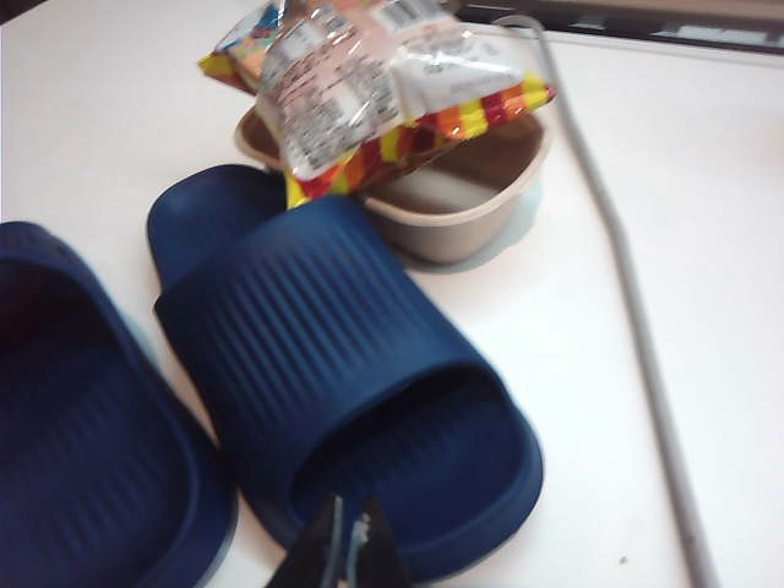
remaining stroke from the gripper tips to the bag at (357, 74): 20.5 cm
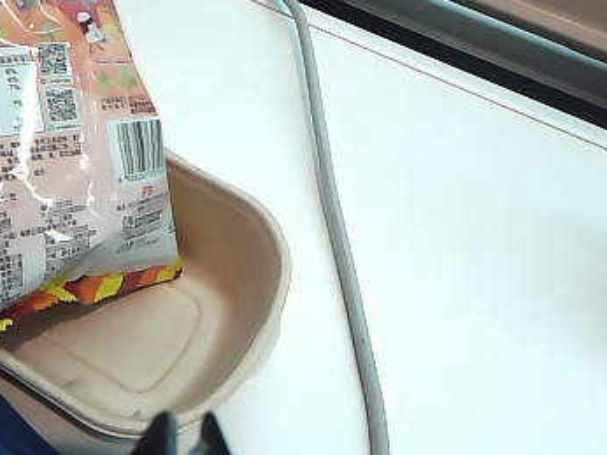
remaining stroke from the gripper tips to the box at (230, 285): 19.6 cm
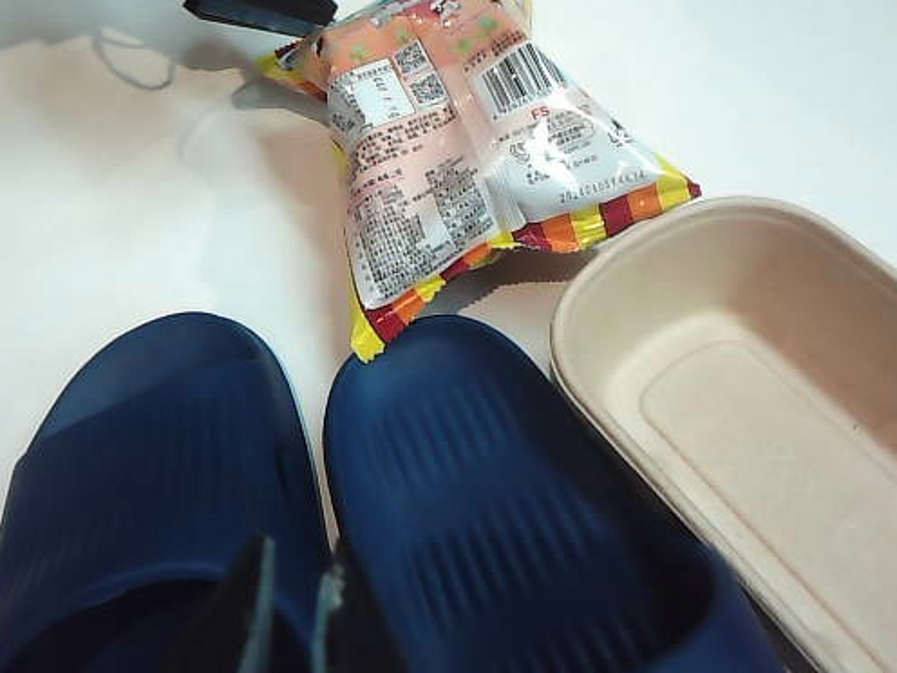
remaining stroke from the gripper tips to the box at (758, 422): 15.6 cm
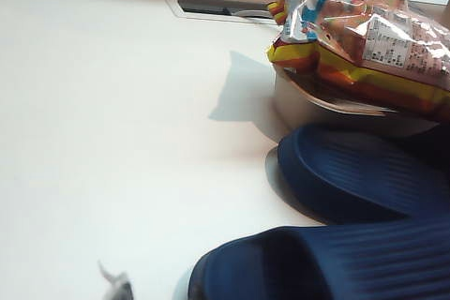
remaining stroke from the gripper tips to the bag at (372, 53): 24.6 cm
